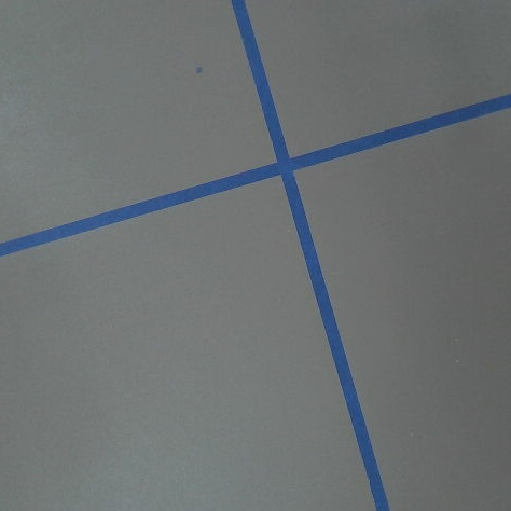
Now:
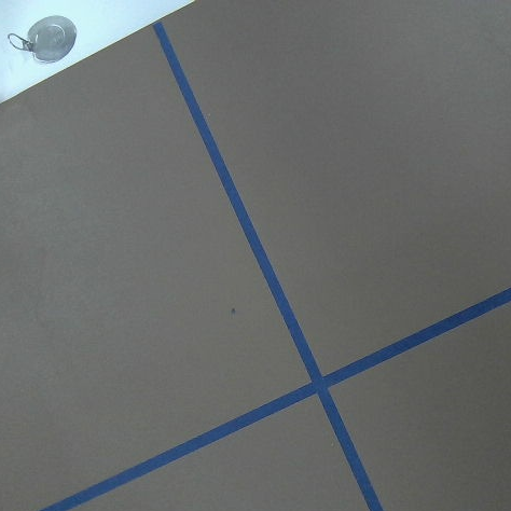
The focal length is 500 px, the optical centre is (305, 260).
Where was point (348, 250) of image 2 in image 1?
[343, 21]
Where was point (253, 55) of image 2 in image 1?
out of view
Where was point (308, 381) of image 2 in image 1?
[273, 161]
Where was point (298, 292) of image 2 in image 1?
[277, 60]
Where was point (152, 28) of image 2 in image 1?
out of view
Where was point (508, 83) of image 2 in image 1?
out of view
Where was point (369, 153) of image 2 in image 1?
out of view
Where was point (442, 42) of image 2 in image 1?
out of view
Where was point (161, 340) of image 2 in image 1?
[111, 89]
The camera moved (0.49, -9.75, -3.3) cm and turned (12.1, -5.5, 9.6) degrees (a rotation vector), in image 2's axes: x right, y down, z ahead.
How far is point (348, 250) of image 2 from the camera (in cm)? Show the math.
In image 1: (343, 21)
Lens distortion: small
With the camera's turn undone = (343, 21) rotated by (-12.1, 5.5, -9.6) degrees = (358, 132)
Shift in y = 132 - 250 = -118 px
Pixels from centre = 132 - 260 = -128 px
Depth = (focal length * move down - pixels from centre * move ahead) / shift = (500 * (-9.75) - (-128) * (-3.3)) / (-118) = (-4875 - 422.4) / (-118) = -5297.4 / (-118) = 44.9 cm
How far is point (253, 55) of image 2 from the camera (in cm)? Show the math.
In image 1: out of view, so can't triangulate
Depth by eye ~ 49.3 cm
